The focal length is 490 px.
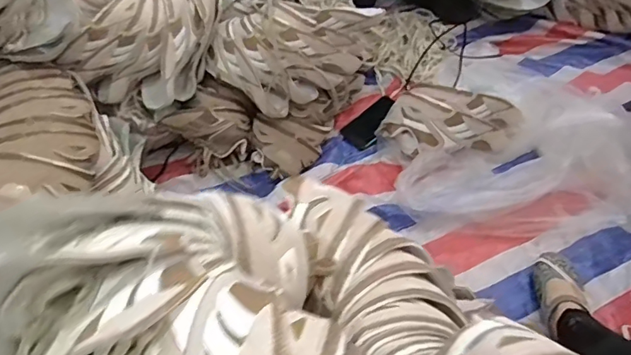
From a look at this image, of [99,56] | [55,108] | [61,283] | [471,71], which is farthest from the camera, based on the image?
[471,71]

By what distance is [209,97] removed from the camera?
961 mm

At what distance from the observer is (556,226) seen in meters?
0.96

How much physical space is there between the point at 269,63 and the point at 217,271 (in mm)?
600

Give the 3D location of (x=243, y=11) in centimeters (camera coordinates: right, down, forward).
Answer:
(-14.7, -33.9, 100.9)

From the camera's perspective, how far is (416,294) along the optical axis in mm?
510

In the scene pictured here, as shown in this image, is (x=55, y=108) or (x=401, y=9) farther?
(x=401, y=9)

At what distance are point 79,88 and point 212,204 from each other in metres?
0.47

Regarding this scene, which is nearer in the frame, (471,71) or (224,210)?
(224,210)

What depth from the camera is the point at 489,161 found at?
102.0 cm

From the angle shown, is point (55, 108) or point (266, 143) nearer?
point (55, 108)

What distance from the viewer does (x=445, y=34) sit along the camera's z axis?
1251 millimetres

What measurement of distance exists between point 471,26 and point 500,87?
0.942 feet

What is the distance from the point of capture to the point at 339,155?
107.7cm

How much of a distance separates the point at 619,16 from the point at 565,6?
0.13m

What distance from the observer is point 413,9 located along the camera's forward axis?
4.411 feet

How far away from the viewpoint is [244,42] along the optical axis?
2.981 ft

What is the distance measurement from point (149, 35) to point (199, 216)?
0.51 metres

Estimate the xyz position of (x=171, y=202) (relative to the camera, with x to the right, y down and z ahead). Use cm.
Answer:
(-13.7, 2.4, 47.0)

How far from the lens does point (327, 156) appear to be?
1045mm

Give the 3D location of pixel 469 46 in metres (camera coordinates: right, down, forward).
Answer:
(0.374, -0.318, 1.199)

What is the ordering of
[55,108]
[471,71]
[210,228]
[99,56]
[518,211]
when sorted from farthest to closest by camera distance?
[471,71], [518,211], [99,56], [55,108], [210,228]

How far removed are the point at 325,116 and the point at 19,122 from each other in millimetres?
552
